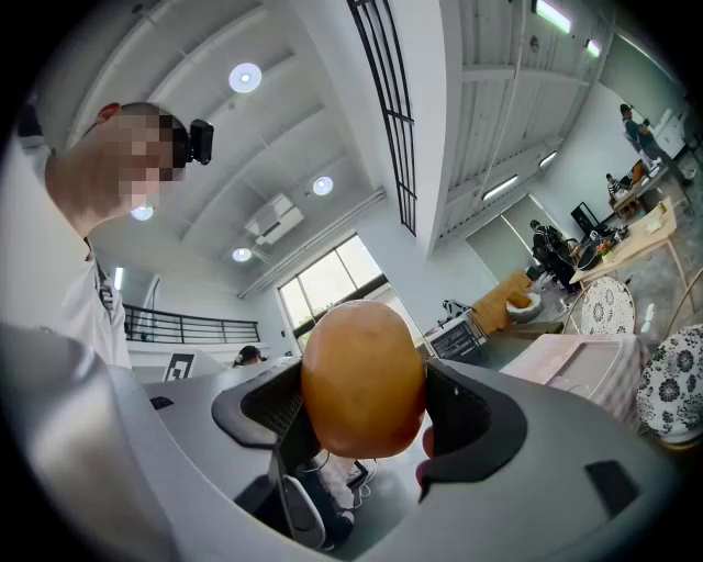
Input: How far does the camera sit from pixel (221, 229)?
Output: Close to 151.9 inches.
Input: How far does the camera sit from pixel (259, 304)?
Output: Close to 200.5 inches.
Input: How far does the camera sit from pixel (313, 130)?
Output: Close to 116.2 inches.
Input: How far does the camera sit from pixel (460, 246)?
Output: Close to 149.6 inches.
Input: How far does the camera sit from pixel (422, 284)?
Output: Close to 151.7 inches.
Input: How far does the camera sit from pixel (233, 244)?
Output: Close to 176.0 inches.
